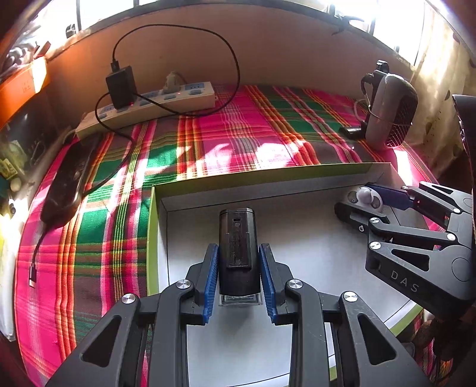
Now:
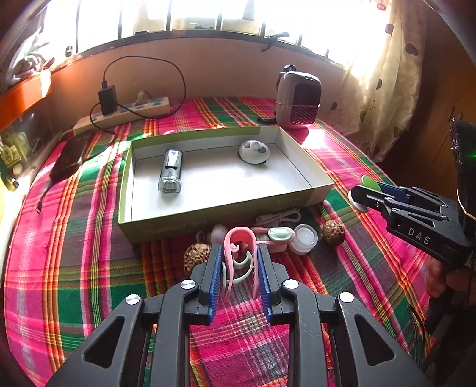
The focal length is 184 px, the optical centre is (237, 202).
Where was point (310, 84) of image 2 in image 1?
[413, 98]
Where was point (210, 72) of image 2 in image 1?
[268, 52]
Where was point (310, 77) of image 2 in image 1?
[411, 87]
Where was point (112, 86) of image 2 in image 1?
[126, 68]
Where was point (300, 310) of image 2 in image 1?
on the gripper
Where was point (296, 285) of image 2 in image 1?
on the gripper
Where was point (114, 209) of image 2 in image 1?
hidden
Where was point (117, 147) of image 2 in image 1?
[133, 172]
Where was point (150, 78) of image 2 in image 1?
[184, 56]
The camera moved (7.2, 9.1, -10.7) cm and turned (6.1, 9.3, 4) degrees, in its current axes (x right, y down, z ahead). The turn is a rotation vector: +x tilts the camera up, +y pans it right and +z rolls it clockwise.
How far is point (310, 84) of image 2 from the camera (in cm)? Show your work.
In image 1: (413, 98)
Lens distortion: too large to triangulate
Estimated depth ≈ 30.7 cm
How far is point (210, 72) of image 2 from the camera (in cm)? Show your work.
In image 1: (268, 52)
Lens distortion: too large to triangulate
Estimated depth ≈ 43.2 cm
